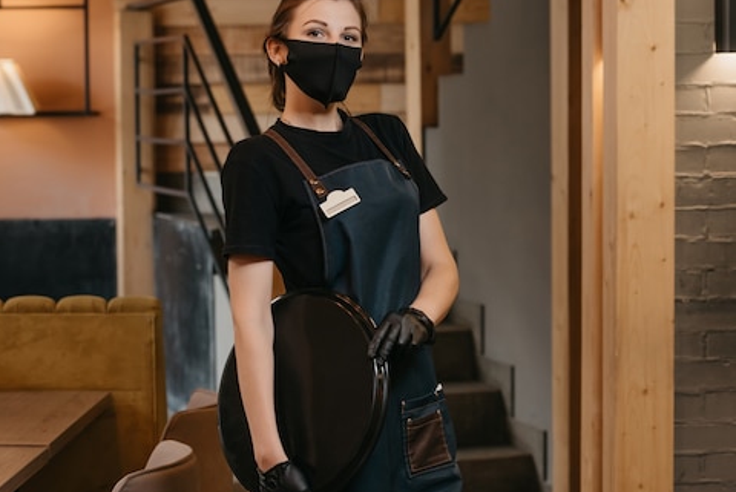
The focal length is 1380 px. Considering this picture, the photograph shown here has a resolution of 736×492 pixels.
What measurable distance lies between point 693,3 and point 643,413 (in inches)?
44.8

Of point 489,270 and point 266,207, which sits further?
point 489,270

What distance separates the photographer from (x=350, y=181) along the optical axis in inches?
91.1

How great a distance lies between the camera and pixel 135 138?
708cm

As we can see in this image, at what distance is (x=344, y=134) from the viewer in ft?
7.85

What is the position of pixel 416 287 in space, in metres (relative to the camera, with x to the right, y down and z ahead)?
(0.08, 0.07, 2.40)

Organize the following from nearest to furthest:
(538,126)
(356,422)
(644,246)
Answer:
(356,422) < (644,246) < (538,126)

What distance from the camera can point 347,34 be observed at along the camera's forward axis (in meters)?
2.37

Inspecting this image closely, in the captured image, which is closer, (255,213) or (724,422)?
(255,213)

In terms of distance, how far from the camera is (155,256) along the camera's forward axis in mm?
7087

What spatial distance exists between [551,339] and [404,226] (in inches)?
125

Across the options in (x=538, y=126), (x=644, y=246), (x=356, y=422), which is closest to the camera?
(x=356, y=422)

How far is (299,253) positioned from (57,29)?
5260mm

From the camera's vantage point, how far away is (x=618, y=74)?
3753 millimetres

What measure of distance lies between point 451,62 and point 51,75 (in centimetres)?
212

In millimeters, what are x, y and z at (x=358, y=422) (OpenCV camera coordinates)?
(-16, 288, 2255)

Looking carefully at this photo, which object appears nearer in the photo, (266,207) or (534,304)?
(266,207)

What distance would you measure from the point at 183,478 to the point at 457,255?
3.85 m

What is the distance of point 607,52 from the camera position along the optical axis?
3.84 m

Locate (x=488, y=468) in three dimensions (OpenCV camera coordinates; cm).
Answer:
(47, 87, 541)

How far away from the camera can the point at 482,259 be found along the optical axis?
6016 mm

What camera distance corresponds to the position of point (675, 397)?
3.89m

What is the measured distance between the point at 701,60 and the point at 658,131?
227 millimetres
